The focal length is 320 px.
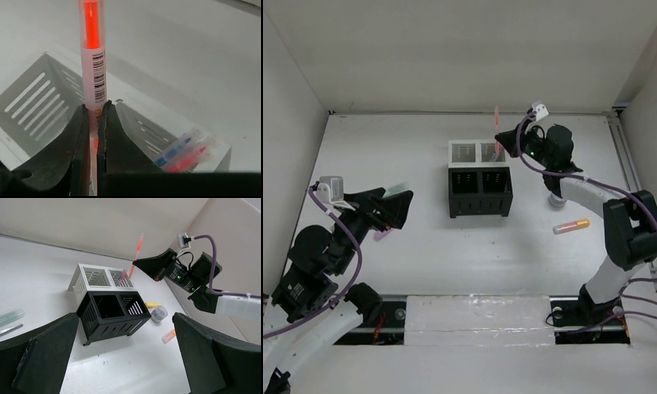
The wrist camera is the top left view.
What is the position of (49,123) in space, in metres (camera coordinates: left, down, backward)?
(0.086, 0.027, -0.339)

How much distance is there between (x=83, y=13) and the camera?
0.113m

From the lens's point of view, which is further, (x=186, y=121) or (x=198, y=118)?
(x=198, y=118)

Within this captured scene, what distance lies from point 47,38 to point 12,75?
0.219 m

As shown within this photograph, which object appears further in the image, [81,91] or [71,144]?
[81,91]

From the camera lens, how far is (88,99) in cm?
13.5

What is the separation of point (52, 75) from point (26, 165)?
23.4 cm

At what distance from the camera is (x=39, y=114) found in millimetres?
322

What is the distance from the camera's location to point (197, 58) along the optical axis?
16.30 inches

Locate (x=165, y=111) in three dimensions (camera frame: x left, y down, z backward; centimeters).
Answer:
(-2.4, 0.9, -23.3)

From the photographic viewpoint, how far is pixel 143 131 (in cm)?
25.8

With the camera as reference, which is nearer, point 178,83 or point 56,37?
point 178,83

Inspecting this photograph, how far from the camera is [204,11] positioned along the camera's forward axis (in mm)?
454

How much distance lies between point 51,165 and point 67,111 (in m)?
0.273

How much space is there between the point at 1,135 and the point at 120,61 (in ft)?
0.718

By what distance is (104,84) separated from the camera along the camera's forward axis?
0.436 feet

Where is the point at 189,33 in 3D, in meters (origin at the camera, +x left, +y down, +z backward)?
(-0.080, -0.087, -0.437)

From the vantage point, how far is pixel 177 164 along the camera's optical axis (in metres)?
0.215

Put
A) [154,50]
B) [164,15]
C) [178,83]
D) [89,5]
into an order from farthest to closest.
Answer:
[164,15] → [154,50] → [178,83] → [89,5]

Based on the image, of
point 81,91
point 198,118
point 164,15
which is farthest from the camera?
point 164,15

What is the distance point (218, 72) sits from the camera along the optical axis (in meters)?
0.397

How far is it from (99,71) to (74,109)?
230 mm

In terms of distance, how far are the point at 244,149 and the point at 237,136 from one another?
0.047ft
